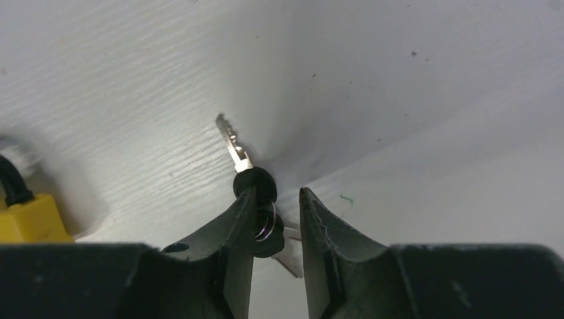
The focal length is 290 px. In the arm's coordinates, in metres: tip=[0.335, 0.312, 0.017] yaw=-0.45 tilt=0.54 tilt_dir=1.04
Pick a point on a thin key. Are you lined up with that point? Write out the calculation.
Thin key: at (239, 156)
Spot straight below the gripper: (277, 187)
Offset right in the image ≈ -0.019 m
Offset up in the image ≈ 0.017 m
Image right, in the arm's axes = (cos(yaw), sin(yaw)) = (cos(-0.45), sin(-0.45)) = (0.900, -0.435)
Image up, in the arm's axes = (-sin(yaw), cos(yaw)) = (0.435, 0.900)
Move = offset right * image right + offset up * image up = -0.019 * (0.900, -0.435) + 0.017 * (0.435, 0.900) = (-0.010, 0.024) m
Target = tip + move = (0.335, 0.312) + (-0.010, 0.024) = (0.325, 0.336) m
Length of the move = sqrt((-0.010)^2 + 0.024^2) = 0.026 m
Lined up (within 0.02 m)? 0.026 >= 0.02, so no
